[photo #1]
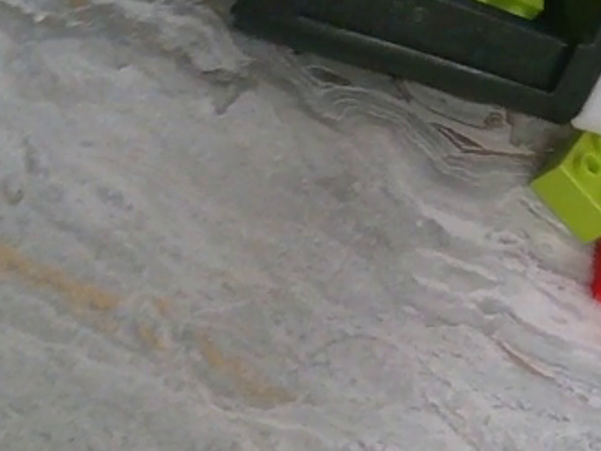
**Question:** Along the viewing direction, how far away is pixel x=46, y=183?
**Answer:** About 201mm.

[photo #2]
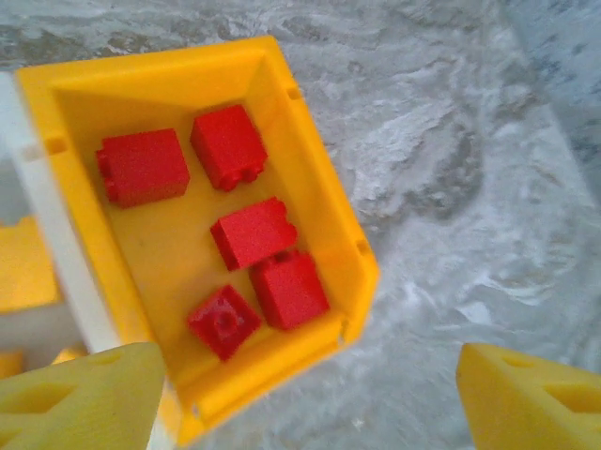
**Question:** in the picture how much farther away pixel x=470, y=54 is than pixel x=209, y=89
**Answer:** About 175mm.

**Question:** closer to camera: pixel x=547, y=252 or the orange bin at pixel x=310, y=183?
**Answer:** The orange bin at pixel x=310, y=183.

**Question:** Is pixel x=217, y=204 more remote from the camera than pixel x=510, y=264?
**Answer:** Nope.

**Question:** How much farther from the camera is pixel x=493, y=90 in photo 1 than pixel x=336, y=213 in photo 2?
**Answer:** 38mm.

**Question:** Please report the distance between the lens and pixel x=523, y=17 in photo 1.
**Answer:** About 224mm.

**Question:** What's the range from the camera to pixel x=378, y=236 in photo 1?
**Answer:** About 231mm.

